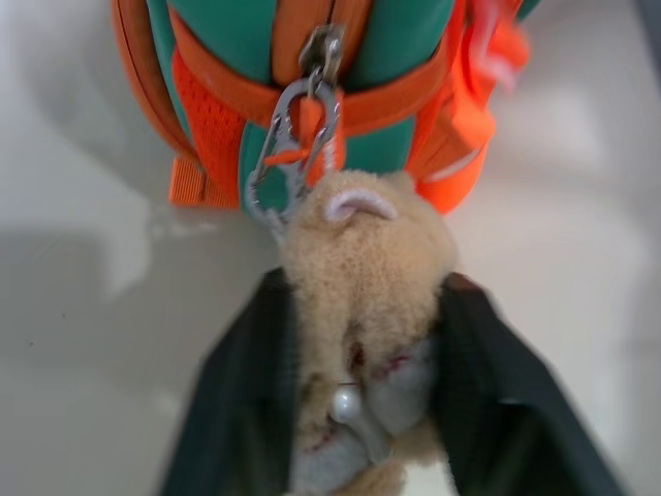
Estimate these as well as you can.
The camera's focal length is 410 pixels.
- What is the depth value of the metal clip at <295, 146> in cm? Number only.
= 9.1
- How far off is the point at <328, 117> from whoever took this picture in cm? Number only.
= 8.6
- From the viewpoint of this shot, is the point at <324, 425> under 20 centimetres away? (yes/no)
= yes
- Guess how far the point at <348, 64> is from the lens. I need it in cm. Number only.
= 8.9
